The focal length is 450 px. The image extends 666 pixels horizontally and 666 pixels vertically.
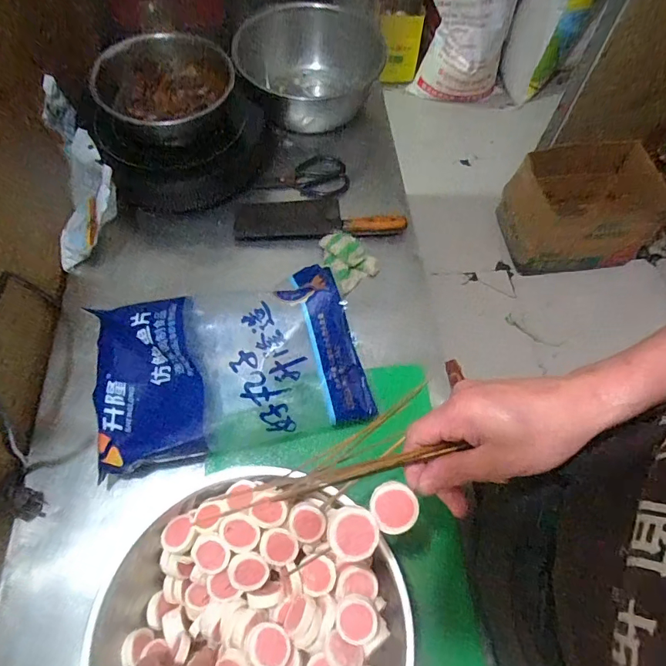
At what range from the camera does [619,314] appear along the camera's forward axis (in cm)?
159.1

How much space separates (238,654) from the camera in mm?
438

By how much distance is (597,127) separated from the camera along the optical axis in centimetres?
153.0

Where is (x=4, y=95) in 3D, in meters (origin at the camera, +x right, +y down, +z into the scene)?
(-0.524, -0.379, 0.718)

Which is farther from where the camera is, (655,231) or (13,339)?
(655,231)

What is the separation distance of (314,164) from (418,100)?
5.388ft

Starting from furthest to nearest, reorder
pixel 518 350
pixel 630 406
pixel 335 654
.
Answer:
pixel 518 350 → pixel 335 654 → pixel 630 406

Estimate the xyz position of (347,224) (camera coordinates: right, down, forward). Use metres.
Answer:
(0.025, -0.190, 0.790)

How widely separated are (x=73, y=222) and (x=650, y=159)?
1788 mm

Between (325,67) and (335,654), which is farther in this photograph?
(325,67)

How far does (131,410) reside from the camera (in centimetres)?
58.7

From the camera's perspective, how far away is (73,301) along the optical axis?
2.441 ft

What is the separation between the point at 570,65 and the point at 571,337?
50.75 inches

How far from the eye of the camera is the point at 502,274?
177.7cm

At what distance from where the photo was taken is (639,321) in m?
1.58

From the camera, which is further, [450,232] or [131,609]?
[450,232]

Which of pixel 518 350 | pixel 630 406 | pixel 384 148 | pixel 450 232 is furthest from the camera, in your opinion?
pixel 450 232

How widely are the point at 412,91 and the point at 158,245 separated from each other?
1886 millimetres

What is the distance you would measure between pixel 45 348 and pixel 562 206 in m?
1.67

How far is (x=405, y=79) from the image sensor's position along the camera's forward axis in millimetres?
2223

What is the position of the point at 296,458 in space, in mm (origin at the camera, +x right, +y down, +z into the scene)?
(-51, 174, 624)

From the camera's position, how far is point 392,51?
2.04 meters

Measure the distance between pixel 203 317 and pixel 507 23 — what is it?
6.118ft
